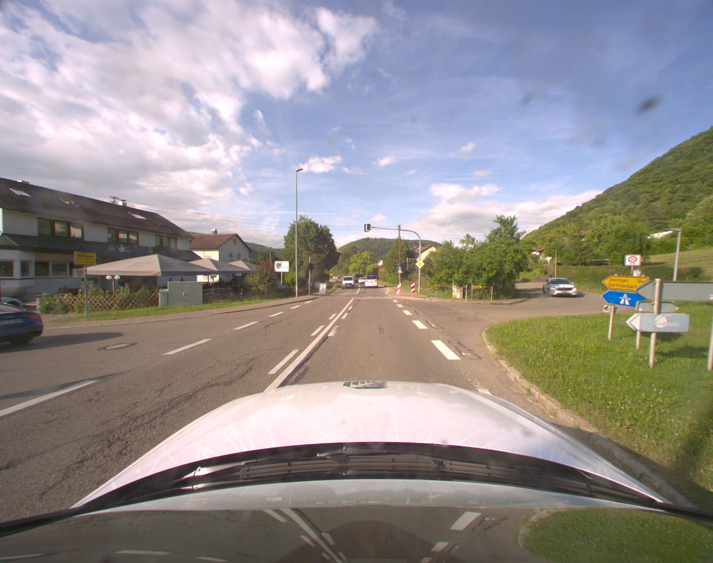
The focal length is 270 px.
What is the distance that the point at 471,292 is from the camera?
20.3 meters

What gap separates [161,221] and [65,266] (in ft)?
35.8

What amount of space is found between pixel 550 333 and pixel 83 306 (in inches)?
917

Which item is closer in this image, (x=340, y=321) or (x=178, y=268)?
(x=340, y=321)

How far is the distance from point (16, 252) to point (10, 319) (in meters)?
19.0

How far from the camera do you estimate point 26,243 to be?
1939 cm

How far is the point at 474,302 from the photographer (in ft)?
59.0

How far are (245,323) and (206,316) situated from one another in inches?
183

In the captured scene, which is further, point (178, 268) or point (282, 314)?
point (178, 268)

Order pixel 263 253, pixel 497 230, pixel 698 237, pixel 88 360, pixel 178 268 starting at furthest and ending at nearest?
1. pixel 698 237
2. pixel 263 253
3. pixel 497 230
4. pixel 178 268
5. pixel 88 360

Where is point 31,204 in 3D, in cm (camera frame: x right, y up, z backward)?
(-2577, 579, -2084)

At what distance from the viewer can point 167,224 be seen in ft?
112

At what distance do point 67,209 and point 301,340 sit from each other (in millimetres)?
30256

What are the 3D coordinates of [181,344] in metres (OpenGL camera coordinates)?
(-4.64, -1.65, -6.88)

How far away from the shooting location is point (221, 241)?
1752 inches

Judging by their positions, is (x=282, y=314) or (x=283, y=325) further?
(x=282, y=314)

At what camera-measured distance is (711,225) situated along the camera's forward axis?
4753 centimetres

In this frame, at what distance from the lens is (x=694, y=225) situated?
1947 inches

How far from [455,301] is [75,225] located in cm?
3330

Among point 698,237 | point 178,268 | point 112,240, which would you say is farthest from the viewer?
point 698,237

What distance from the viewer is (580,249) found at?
119ft

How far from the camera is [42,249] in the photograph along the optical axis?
64.6 ft

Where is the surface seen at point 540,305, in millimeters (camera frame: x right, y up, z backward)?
(11527, -1602, -17225)
